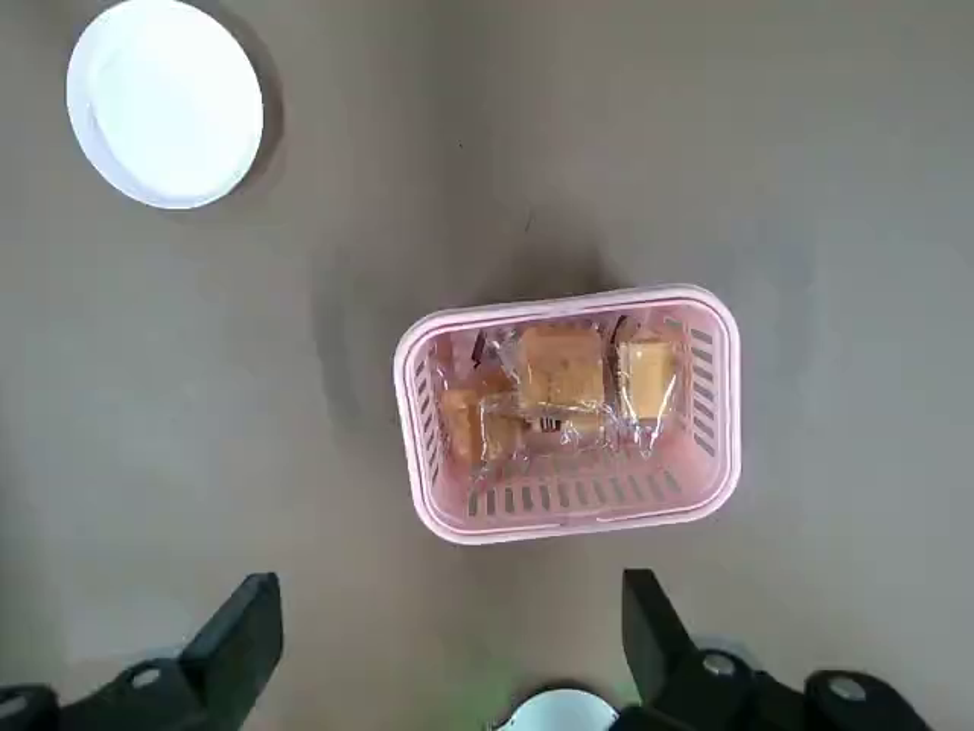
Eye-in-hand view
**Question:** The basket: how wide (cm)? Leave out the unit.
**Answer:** 26.8

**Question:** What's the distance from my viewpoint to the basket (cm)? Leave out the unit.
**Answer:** 53.8

